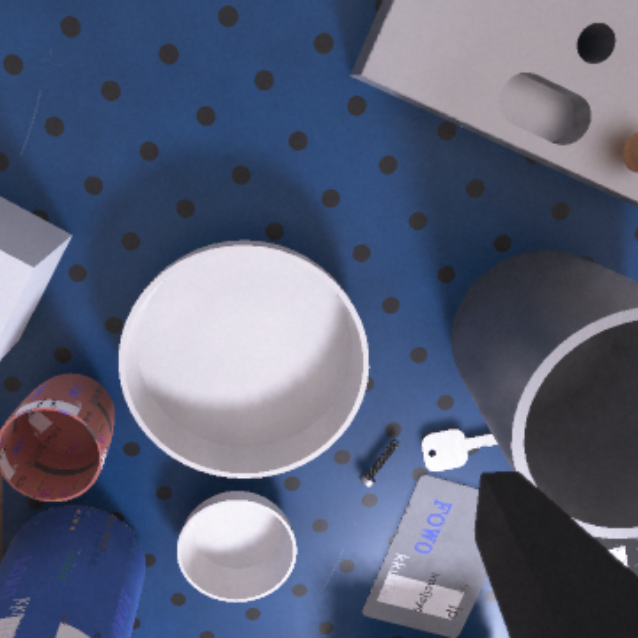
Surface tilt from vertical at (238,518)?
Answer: 90 deg.
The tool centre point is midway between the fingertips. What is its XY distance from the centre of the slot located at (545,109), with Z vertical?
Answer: 5 inches.
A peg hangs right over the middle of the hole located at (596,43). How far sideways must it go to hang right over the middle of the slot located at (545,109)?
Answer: 1 inch.
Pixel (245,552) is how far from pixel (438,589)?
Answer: 4 inches.
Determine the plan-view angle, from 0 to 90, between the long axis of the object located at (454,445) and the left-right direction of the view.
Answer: 11 deg.
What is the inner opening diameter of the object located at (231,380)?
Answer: 4 inches.
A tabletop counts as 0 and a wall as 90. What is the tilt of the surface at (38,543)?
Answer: 90 deg.
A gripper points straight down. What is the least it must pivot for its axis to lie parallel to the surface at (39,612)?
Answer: 0 deg.
